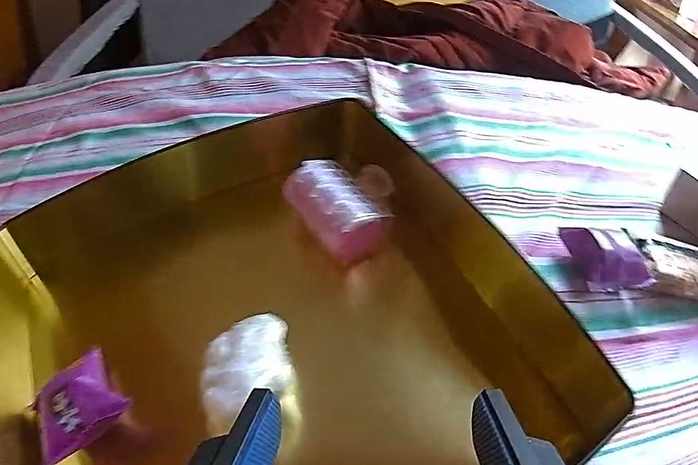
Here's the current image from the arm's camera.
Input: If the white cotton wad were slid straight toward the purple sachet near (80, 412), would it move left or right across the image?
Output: left
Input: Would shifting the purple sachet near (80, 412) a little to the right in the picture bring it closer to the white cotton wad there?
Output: yes
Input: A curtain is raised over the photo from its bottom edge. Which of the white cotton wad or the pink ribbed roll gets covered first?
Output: the white cotton wad
